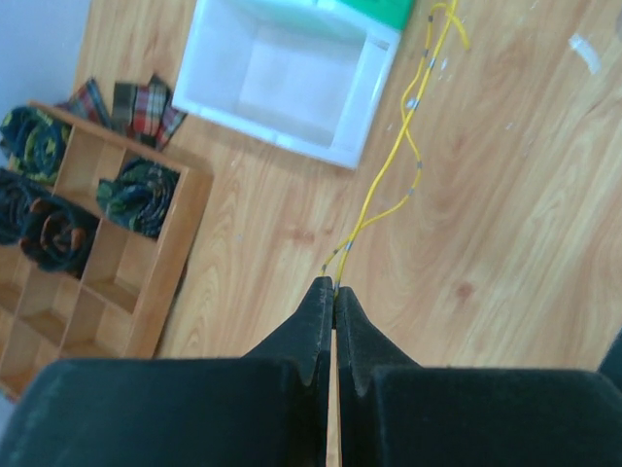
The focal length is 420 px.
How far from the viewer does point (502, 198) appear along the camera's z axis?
0.341 meters

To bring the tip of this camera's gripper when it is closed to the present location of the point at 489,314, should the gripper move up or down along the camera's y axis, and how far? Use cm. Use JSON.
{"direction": "down", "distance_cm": 5.0}

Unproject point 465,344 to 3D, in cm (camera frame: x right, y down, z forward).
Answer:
(13.6, 9.8, 36.1)

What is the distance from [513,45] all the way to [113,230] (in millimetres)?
457

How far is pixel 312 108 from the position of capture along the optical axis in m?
0.422

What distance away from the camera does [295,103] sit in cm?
43.1

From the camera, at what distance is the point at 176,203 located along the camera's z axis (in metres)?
0.449

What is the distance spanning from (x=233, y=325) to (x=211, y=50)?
29.1 centimetres

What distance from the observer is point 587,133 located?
1.014ft

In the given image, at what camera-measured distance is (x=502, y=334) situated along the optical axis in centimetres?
34.4

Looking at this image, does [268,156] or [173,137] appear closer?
[268,156]

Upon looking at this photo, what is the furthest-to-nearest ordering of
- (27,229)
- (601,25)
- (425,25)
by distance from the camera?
(27,229) > (425,25) > (601,25)

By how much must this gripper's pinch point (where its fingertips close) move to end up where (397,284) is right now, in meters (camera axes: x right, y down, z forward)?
(0.073, 0.028, 0.239)

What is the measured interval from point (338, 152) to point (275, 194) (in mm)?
109

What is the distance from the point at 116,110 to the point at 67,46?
129 mm

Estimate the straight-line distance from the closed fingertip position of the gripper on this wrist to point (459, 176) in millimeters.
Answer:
250

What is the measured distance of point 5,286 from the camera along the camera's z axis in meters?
0.580

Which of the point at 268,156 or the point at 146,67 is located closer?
the point at 268,156

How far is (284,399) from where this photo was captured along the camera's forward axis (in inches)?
1.35

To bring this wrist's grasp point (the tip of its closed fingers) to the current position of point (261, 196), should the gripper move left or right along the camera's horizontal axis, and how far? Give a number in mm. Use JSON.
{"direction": "left", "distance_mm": 61}

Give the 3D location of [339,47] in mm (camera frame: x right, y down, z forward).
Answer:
(28, -180, 406)

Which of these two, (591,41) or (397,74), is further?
(397,74)

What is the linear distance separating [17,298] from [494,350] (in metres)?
0.584

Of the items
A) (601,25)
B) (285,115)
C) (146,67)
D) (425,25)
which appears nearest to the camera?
(601,25)

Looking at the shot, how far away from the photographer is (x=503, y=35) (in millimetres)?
335

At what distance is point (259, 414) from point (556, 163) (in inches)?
14.03

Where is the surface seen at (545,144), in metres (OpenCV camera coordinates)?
(0.188, -0.071, 0.323)
